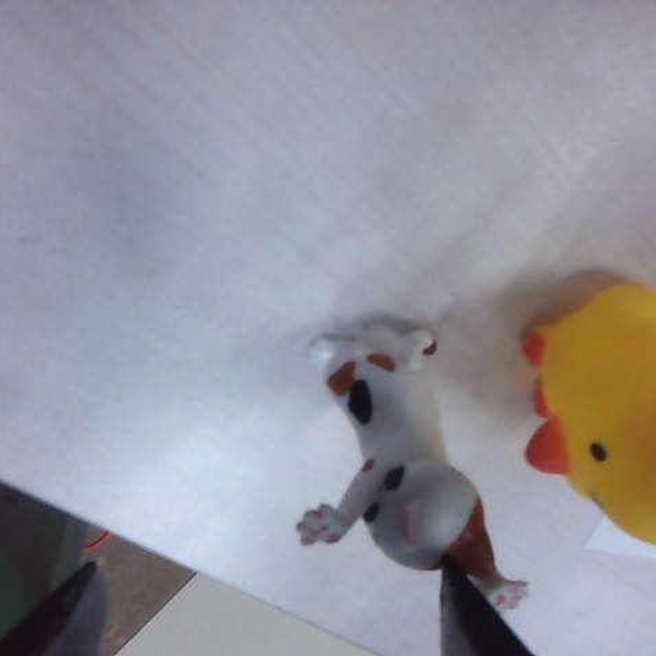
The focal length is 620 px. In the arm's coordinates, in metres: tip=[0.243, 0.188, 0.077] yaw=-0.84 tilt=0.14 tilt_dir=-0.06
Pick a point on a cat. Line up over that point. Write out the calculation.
Cat: at (399, 465)
Where the gripper would land: (280, 397)
Gap right in the picture ≈ 0.021 m
Gap up in the picture ≈ 0.008 m, after correcting for the viewing angle (in raw pixels, the point is below the landing spot)
Picture right, in the arm's axes = (cos(yaw), sin(yaw)) = (cos(-0.84), sin(-0.84)) = (0.667, -0.745)
Picture up, in the arm's axes = (-sin(yaw), cos(yaw)) = (0.745, 0.667)
Move = gap right * picture right + gap up * picture up = 0.021 * (0.667, -0.745) + 0.008 * (0.745, 0.667) = (0.020, -0.010) m
New position = tip + move = (0.243, 0.188) + (0.020, -0.010) = (0.263, 0.178) m
Distance to move = sqrt(0.020^2 + (-0.010)^2) = 0.022 m
Lined up already (within 0.02 m)? 0.022 >= 0.02, so no
